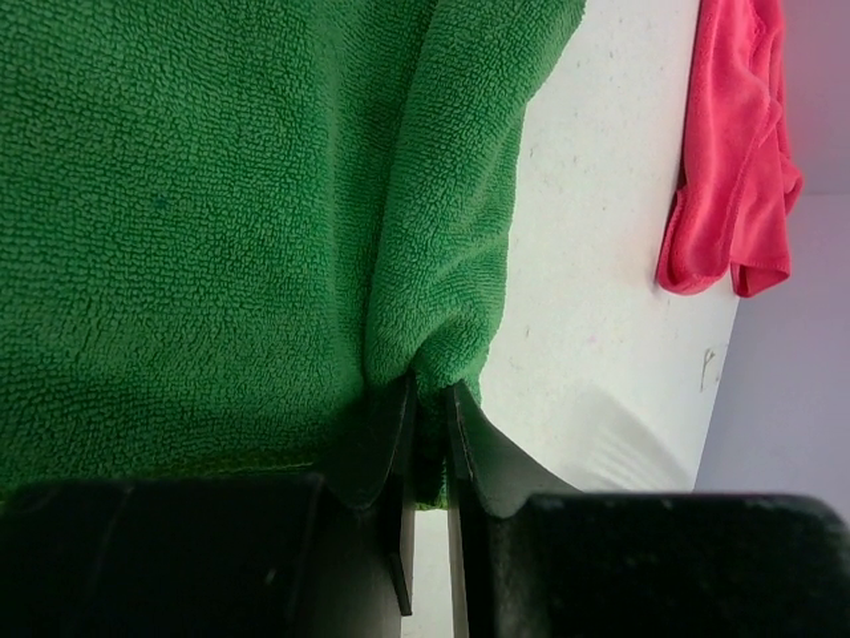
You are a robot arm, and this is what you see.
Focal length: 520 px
| gripper approach distance the green towel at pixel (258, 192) | 0.7cm. |
| the green towel L-R distance from jaws | Left by 3.5cm. |
